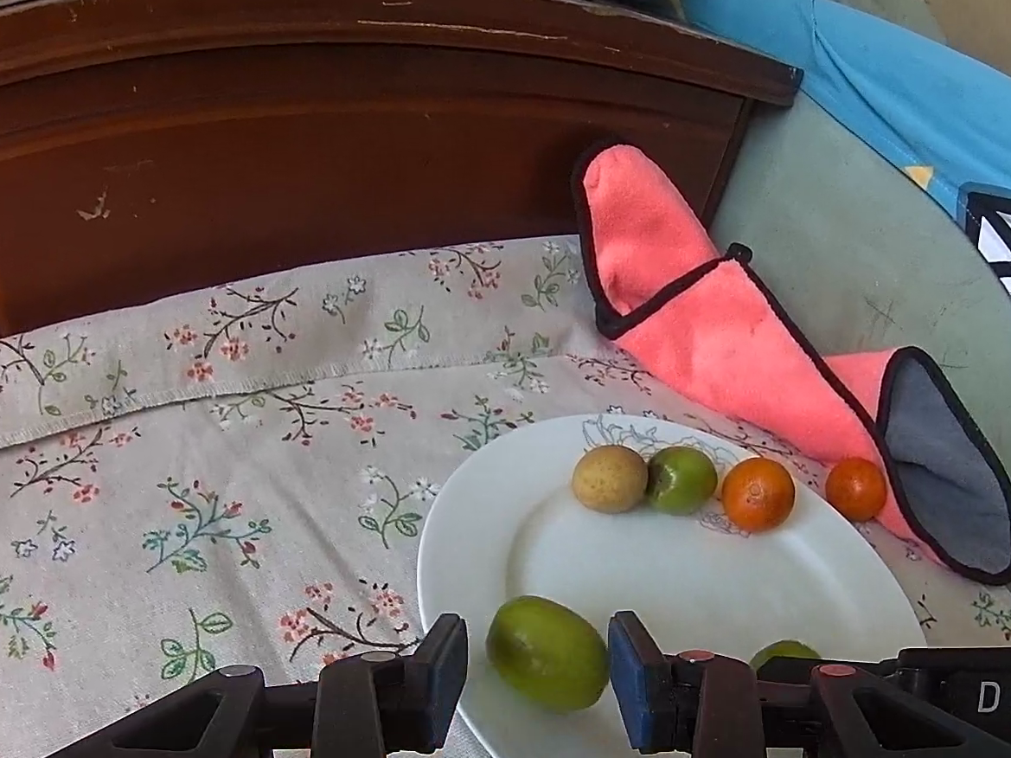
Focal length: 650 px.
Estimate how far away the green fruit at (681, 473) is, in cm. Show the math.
Physical span ≈ 2.7 cm
Edges: (681, 446), (681, 514)
Span in the image = 514 - 446 = 68 px
Depth = focal length · physical span / span in the image = 650 · 2.7 / 68 = 25.8 cm
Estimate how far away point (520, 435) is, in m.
0.261
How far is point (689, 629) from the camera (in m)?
0.223
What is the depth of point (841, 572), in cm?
26.0
